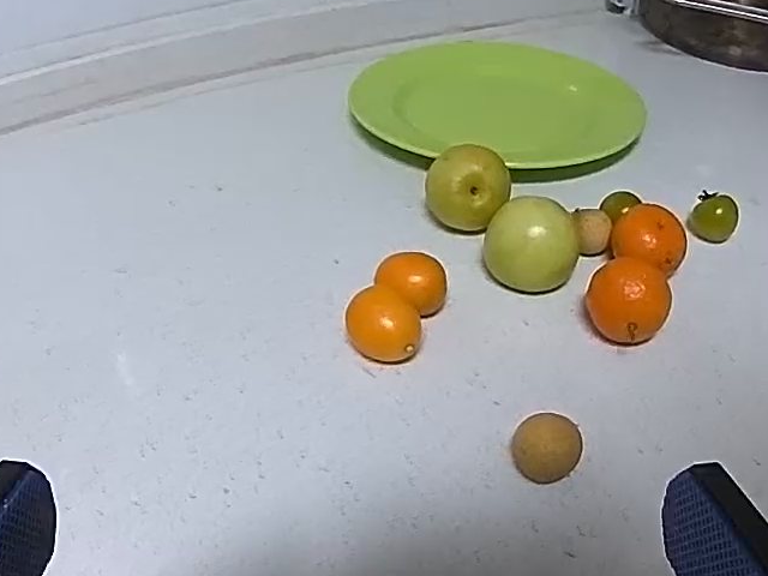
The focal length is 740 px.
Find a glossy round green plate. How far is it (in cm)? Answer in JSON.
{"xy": [537, 106], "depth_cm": 55.6}
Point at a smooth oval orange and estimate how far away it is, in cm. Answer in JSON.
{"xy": [630, 295], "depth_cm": 32.5}
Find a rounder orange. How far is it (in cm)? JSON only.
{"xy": [383, 329], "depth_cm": 32.9}
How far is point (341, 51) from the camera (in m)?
0.679
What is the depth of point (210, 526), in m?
0.271
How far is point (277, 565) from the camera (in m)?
0.256
